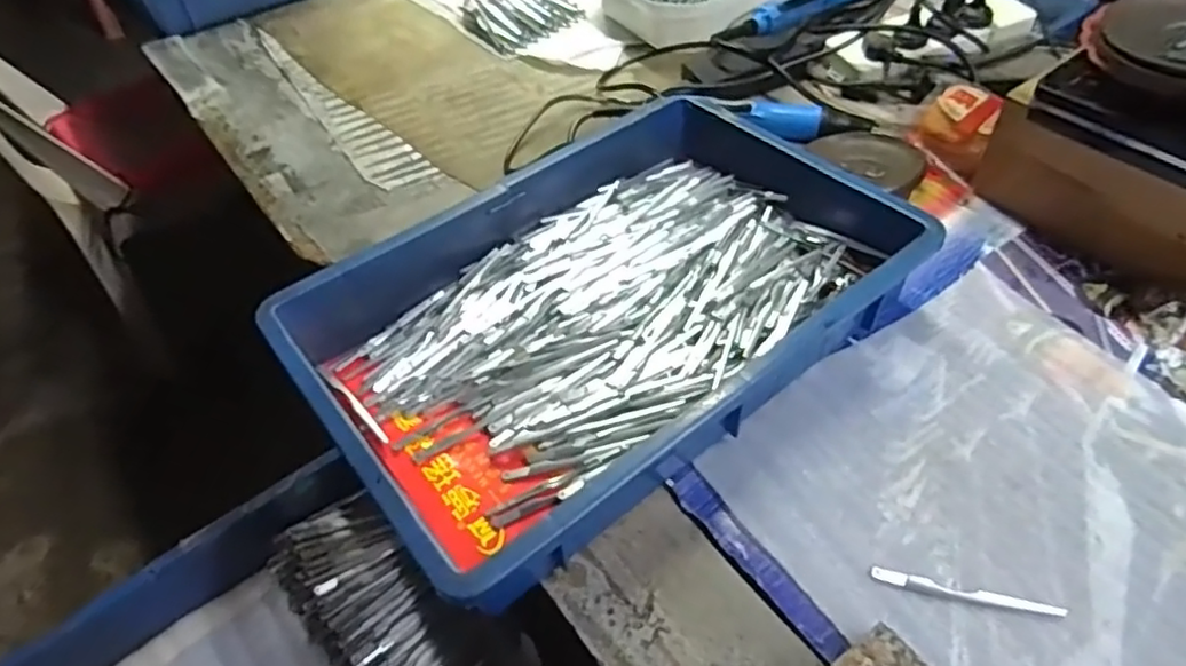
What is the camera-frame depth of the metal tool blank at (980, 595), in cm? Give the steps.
Edge pixels: (869, 572), (1064, 617)
Actual span across the line of sight ~ 11.7 cm
Apparent span = sqrt((1064 - 869)**2 + (617 - 572)**2) = 200 px
Focal length ~ 720 px
Distance = focal length * actual span / apparent span = 720 * 11.7 / 200 = 42.1 cm
